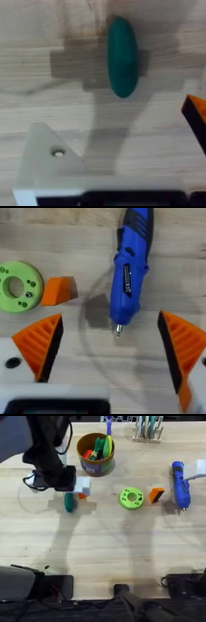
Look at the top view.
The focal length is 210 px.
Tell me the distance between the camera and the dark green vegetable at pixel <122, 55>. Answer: Roughly 21.1 centimeters.
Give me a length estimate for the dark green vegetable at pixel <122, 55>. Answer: It comes to about 8.6 centimeters.
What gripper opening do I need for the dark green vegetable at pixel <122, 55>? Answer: Looks like 3.3 centimeters.
